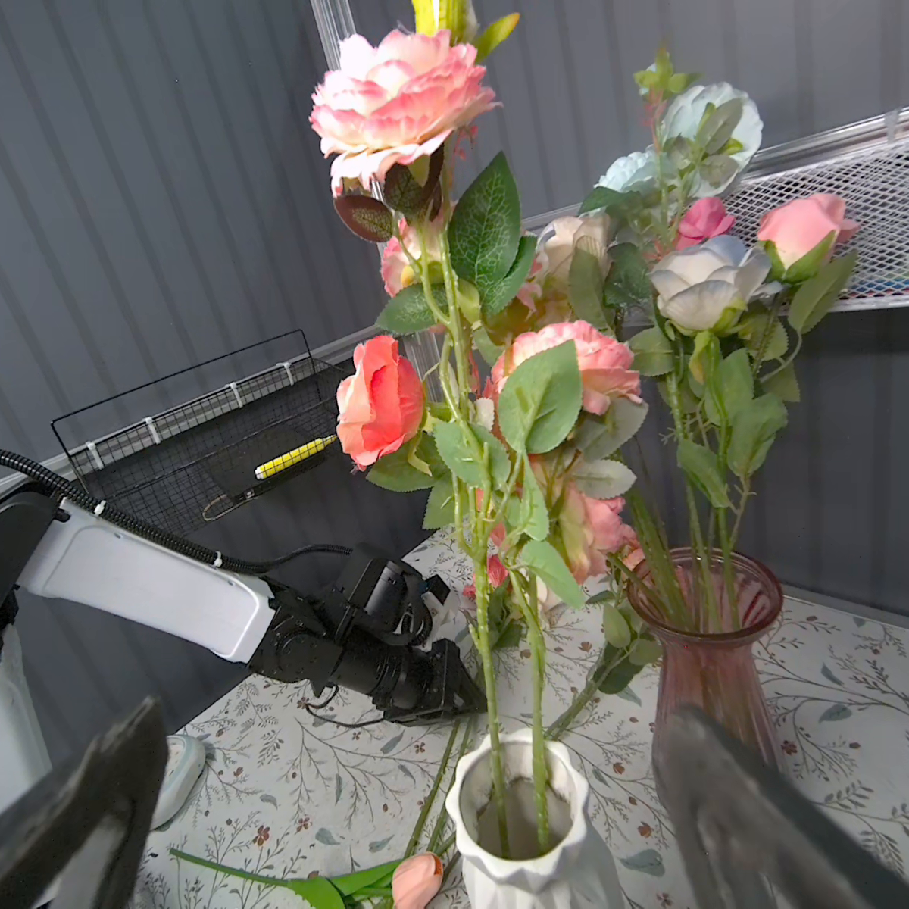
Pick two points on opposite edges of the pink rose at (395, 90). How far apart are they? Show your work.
Actual size: about 6.8 cm
Opposite edges: (321, 136), (471, 45)
Size in pixels = sqrt((471 - 321)^2 + (136 - 45)^2) = 175 px
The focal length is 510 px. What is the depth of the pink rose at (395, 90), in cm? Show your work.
Distance = focal length * actual size / size in pixels = 510 * 6.8 / 175 = 19.8 cm
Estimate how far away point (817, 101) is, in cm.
45.0
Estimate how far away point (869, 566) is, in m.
0.57
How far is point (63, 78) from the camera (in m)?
0.62
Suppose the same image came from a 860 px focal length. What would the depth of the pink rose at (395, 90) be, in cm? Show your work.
Distance = focal length * actual size / size in pixels = 860 * 6.8 / 175 = 33.4 cm
